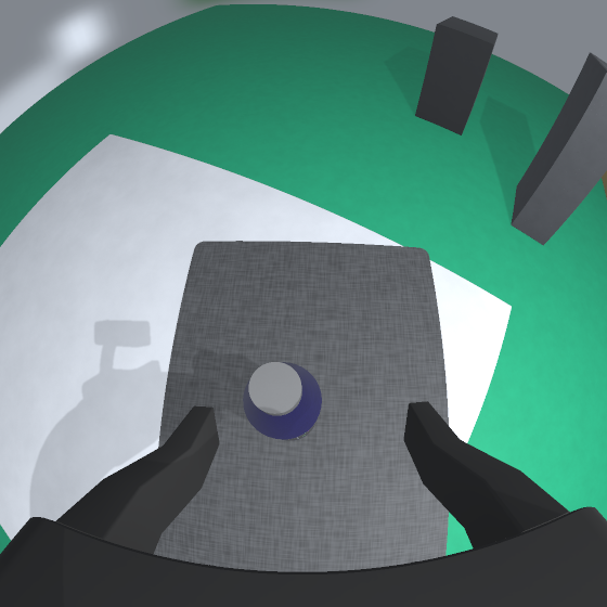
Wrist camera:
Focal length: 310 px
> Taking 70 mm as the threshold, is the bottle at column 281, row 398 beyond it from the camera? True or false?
true
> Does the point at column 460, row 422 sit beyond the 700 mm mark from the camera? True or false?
false
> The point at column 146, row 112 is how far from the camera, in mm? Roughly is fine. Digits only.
1733
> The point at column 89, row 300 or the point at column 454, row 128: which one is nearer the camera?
point at column 89, row 300
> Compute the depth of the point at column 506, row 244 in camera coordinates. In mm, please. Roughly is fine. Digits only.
1195
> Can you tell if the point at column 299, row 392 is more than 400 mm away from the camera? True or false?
false
